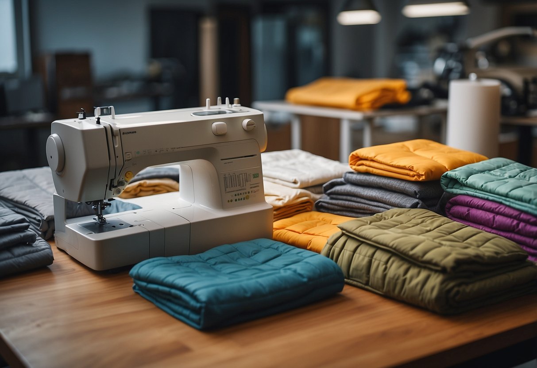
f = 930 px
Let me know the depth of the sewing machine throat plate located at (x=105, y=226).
Approximately 5ft.
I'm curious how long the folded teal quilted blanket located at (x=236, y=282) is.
Approximately 1ft.
